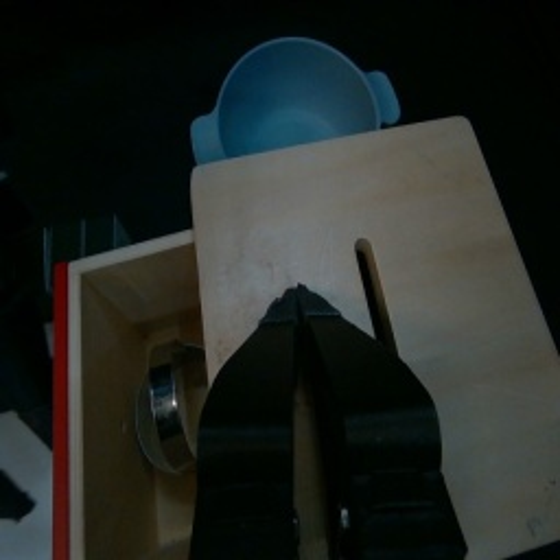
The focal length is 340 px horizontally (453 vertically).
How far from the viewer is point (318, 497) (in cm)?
12.2

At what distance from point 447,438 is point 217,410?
3.88 inches

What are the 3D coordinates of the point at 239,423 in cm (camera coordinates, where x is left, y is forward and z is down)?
(0.9, 7.2, 2.3)

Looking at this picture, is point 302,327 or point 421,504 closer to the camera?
point 421,504

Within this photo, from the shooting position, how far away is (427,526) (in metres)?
0.065

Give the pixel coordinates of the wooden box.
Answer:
(416, 219)

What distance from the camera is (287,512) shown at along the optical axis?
0.221ft

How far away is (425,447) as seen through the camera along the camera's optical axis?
0.232 ft

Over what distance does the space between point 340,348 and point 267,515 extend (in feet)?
0.136

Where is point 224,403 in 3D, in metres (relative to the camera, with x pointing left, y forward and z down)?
(0.012, 0.077, 0.021)

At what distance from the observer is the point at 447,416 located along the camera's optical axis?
0.132m

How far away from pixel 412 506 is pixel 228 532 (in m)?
0.036

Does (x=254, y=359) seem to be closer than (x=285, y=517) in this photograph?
No

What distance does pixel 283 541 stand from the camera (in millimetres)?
64

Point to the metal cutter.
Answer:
(169, 412)

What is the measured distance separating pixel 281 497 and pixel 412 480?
0.027m

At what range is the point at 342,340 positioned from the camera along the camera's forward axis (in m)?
0.103

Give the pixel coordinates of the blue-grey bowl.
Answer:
(296,99)

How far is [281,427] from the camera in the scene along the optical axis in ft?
0.235
